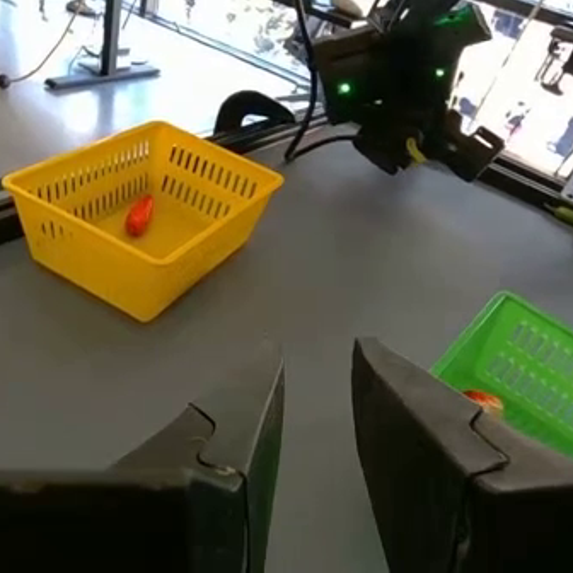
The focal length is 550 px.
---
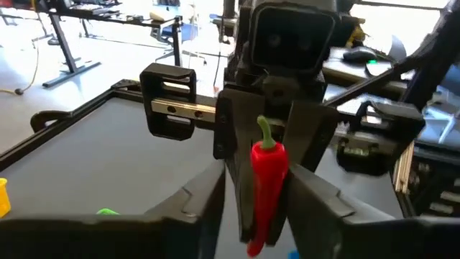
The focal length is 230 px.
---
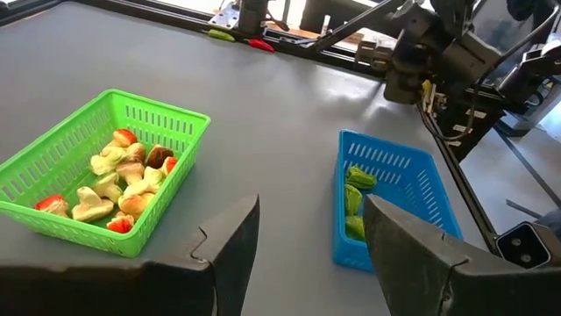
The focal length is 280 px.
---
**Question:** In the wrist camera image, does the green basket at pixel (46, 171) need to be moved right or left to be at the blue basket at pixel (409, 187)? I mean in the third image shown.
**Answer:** right

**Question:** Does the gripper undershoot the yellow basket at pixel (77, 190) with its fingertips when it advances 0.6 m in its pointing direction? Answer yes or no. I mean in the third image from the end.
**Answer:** no

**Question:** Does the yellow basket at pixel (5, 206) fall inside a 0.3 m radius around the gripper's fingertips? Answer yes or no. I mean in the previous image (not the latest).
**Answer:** no

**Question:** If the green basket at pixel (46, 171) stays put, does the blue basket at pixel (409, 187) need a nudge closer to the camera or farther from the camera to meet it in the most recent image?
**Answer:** closer

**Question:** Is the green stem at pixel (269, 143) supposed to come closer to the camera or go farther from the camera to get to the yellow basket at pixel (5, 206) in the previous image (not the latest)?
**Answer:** farther

